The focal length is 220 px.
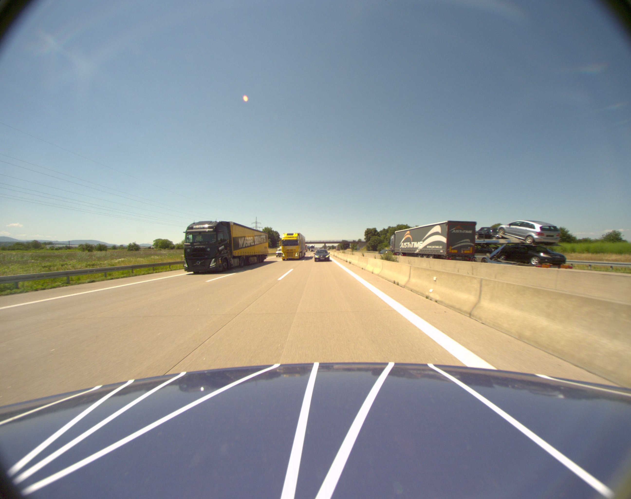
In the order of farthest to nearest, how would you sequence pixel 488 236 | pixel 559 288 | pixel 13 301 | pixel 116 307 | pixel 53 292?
1. pixel 488 236
2. pixel 53 292
3. pixel 13 301
4. pixel 116 307
5. pixel 559 288

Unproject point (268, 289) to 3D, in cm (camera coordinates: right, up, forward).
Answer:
(-202, -157, 920)

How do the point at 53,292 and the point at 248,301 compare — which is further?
the point at 53,292

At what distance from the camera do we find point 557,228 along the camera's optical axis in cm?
1515

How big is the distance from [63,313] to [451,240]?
76.3ft

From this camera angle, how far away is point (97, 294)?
30.8 ft

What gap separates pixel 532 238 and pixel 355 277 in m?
14.9

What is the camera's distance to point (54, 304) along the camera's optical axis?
7.70 metres

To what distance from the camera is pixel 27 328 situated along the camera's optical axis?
5.21 metres

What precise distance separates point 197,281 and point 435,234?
21.2m

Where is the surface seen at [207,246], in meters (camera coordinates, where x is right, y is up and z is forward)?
(-7.55, 0.40, 15.33)

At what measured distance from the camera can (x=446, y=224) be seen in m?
20.1

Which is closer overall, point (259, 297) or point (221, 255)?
point (259, 297)

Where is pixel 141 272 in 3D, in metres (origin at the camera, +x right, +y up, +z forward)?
(-15.46, -1.78, 19.55)

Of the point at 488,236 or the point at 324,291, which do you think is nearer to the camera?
the point at 324,291

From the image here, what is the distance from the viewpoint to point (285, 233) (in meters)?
33.8

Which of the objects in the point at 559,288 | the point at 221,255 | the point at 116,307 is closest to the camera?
the point at 559,288

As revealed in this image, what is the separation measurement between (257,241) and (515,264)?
24.4 metres

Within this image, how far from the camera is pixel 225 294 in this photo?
8487 mm

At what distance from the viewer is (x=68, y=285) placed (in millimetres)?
11469

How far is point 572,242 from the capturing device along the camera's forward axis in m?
15.1

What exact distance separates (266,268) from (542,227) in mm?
21253

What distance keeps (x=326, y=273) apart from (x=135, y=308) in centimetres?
1006
